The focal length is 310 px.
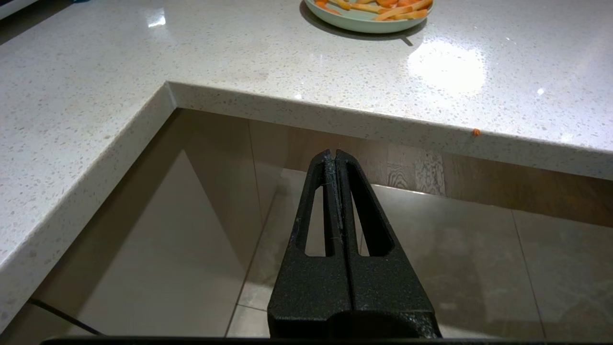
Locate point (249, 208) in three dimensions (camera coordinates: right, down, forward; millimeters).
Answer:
(-158, 80, 845)

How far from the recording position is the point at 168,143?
0.379m

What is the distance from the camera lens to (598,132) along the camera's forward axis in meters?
0.309

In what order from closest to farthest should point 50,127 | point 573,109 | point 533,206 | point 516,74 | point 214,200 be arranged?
1. point 50,127
2. point 573,109
3. point 516,74
4. point 214,200
5. point 533,206

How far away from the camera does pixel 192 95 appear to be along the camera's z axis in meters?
0.340

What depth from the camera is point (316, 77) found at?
1.141 feet

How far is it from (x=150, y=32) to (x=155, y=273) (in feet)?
1.049

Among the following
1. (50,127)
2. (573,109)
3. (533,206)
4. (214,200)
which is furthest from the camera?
(533,206)

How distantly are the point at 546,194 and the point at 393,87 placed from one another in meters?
1.418

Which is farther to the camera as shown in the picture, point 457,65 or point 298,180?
point 298,180

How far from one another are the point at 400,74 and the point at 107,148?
1.020ft

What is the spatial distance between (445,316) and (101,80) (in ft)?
3.607

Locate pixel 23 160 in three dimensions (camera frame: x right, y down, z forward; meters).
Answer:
(-0.233, -0.015, 0.251)

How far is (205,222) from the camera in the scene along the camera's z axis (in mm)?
550

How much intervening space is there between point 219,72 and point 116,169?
149 mm

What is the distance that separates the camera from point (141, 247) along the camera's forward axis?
369 millimetres

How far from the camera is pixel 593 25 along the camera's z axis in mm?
484

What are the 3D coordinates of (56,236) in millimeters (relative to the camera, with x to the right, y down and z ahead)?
(-188, 43, 229)

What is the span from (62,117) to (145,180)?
98 millimetres

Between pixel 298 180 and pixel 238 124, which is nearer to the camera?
pixel 238 124

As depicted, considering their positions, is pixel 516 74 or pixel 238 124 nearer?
pixel 516 74

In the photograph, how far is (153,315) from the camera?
0.434 meters

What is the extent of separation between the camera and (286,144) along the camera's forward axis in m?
1.215
